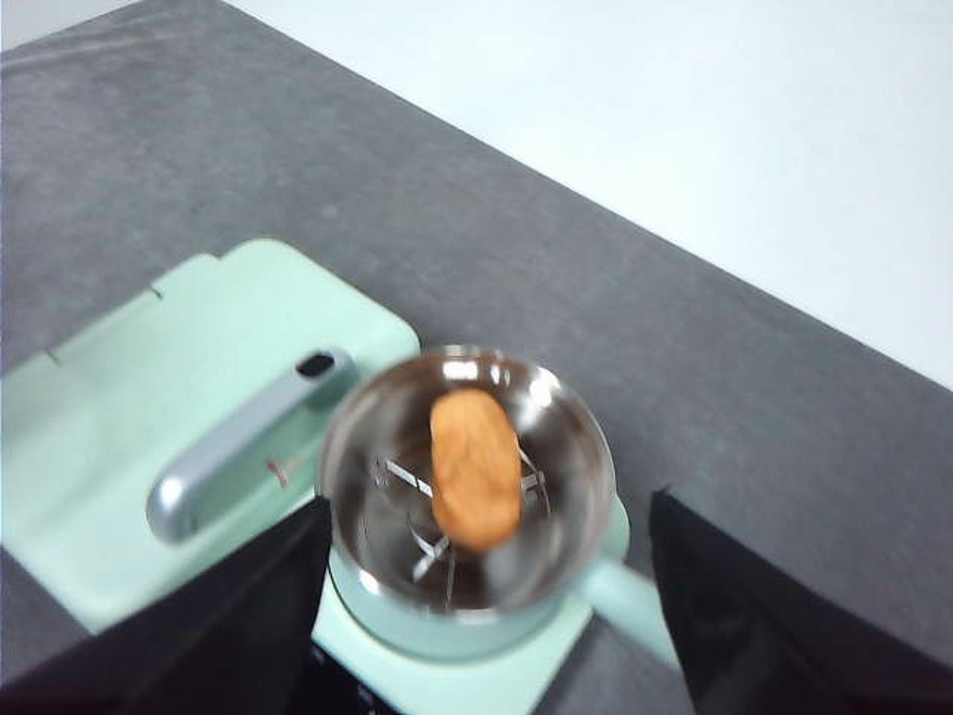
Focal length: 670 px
If the image were displayed upside down on a monitor, which of the orange-brown potato or the pot handle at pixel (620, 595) would a viewer see further up the screen? the pot handle
Seen from the reverse side of a transparent slide of this photo, which side of the pot handle is the orange-brown potato on: left or right? right
If a hand at the photo's centre reaches for the pot handle, does it go left or right? right
